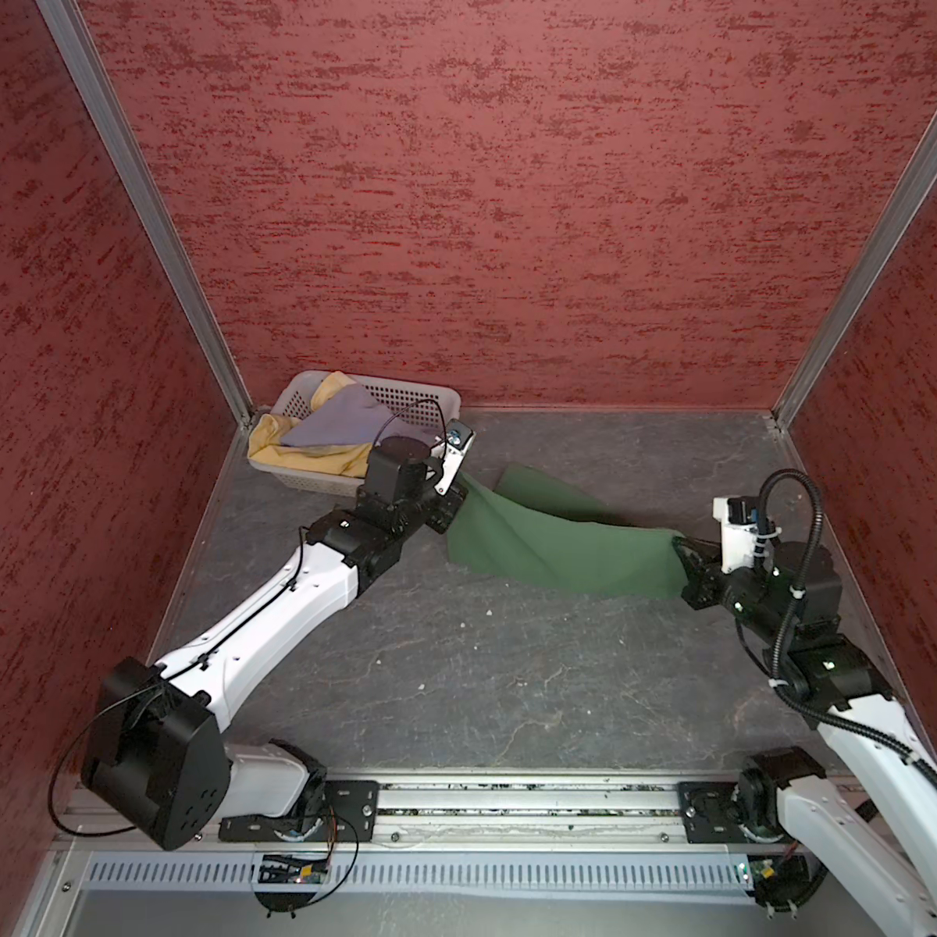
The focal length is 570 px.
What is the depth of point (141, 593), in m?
0.925
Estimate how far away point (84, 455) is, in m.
0.785
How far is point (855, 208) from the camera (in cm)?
93.8
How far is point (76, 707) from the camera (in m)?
0.772
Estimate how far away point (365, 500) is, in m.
0.623
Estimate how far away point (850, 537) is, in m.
1.067
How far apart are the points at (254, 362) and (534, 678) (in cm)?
84.5
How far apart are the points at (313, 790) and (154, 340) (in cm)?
75.3
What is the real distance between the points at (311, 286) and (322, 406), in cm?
23.5
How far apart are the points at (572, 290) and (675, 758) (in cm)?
78.9
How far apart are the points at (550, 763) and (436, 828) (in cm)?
17.4
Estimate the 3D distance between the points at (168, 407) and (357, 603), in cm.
48.0
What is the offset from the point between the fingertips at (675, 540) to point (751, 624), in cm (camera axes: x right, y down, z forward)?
4.2, 7.8, -13.7
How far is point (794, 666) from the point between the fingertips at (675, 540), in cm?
24.0
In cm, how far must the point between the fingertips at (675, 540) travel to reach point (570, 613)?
24.8
